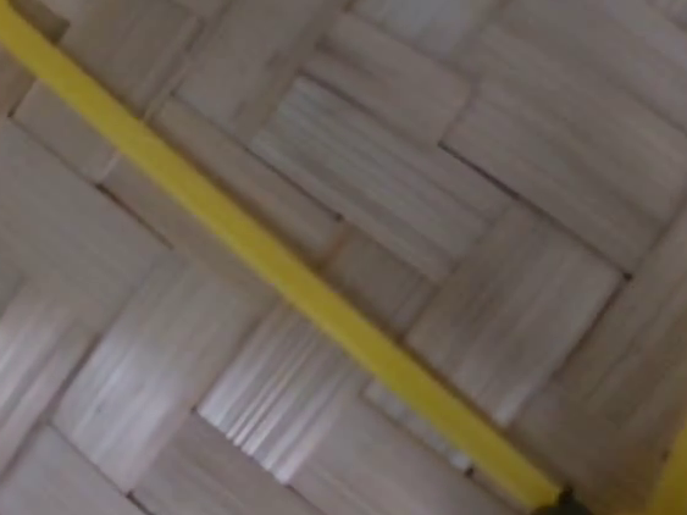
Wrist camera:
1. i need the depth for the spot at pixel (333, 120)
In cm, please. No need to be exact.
15 centimetres
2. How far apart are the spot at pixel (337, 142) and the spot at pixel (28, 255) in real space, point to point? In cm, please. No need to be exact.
5 centimetres
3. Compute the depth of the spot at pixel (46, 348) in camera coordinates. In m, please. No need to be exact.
0.15 metres
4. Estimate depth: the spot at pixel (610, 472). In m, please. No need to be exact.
0.13 metres
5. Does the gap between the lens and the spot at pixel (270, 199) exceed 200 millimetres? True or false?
False
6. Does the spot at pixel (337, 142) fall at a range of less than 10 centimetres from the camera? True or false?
False
